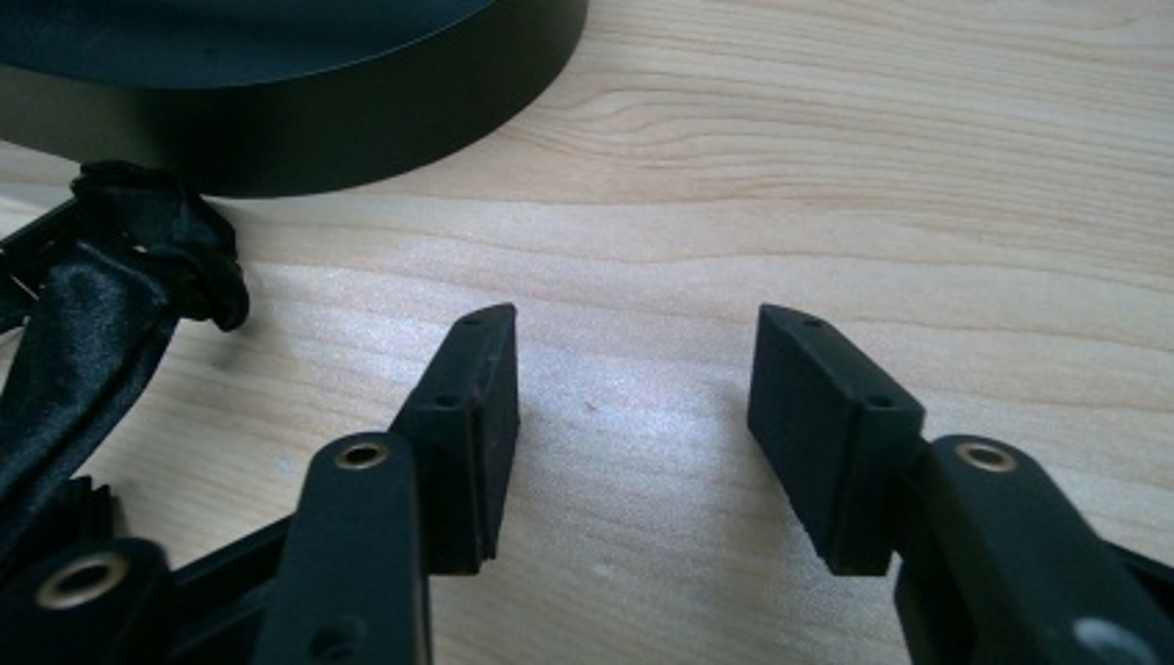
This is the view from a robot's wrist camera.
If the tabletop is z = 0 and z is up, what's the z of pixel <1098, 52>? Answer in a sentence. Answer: Measured up from the tabletop, pixel <1098, 52> is at 0.0 centimetres.
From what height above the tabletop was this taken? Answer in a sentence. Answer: The camera is 10.5 centimetres above the tabletop.
